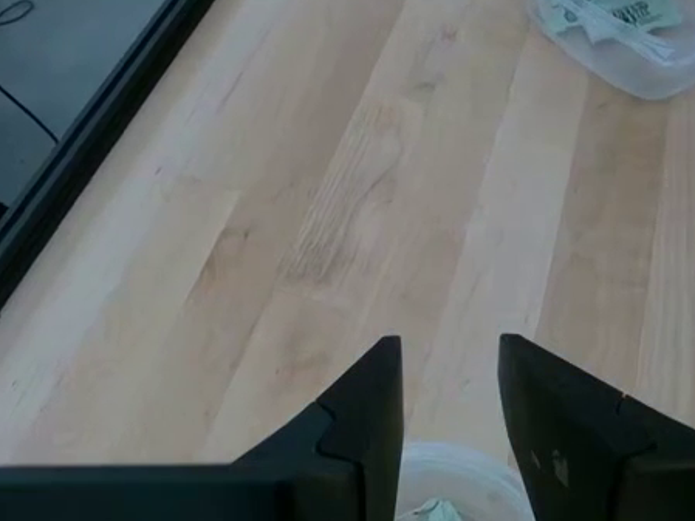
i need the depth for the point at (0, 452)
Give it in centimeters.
Estimated at 27.1 cm.

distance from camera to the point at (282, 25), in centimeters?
Somewhere near 38.4 cm.

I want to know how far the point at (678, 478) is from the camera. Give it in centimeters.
4.5 cm.

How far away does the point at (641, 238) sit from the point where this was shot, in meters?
I'd estimate 0.241 m.

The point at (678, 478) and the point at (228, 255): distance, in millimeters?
About 271 mm.

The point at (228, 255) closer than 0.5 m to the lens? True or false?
true

